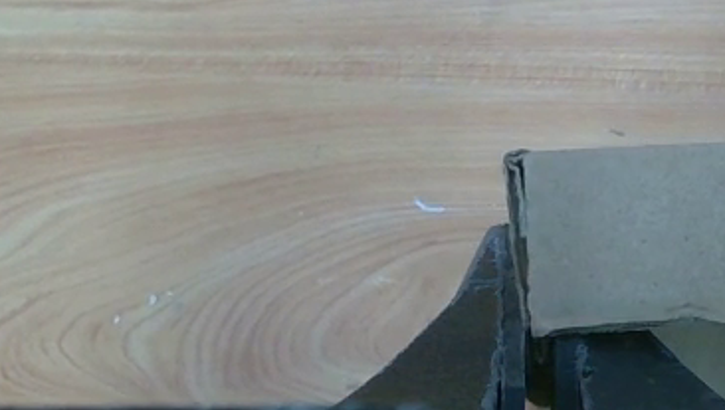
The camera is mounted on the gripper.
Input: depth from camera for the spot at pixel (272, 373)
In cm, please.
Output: 18.6 cm
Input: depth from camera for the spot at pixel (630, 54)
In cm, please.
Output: 18.7 cm
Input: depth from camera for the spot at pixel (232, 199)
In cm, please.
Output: 19.9 cm
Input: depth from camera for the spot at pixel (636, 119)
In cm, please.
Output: 18.3 cm
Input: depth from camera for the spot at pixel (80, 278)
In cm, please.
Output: 20.1 cm
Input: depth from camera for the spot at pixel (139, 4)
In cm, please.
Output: 21.7 cm
